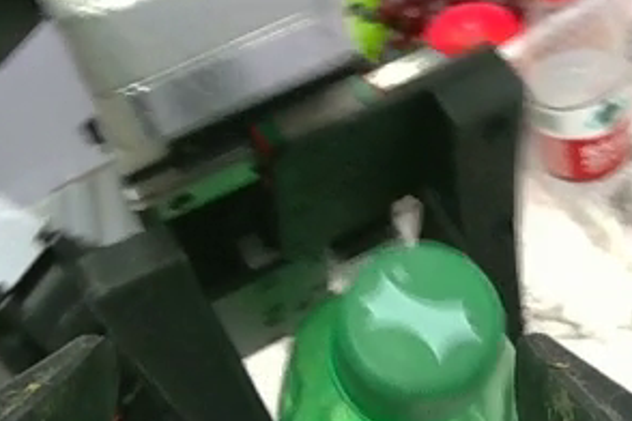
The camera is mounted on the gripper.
**Question:** Is a small rightward camera yaw a good way to centre the green cap at x=420, y=318?
**Answer:** yes

**Question:** Reading the photo left to right like a line of English text, do you come to the green cap at x=420, y=318 after or before the photo's centre?
**Answer:** after

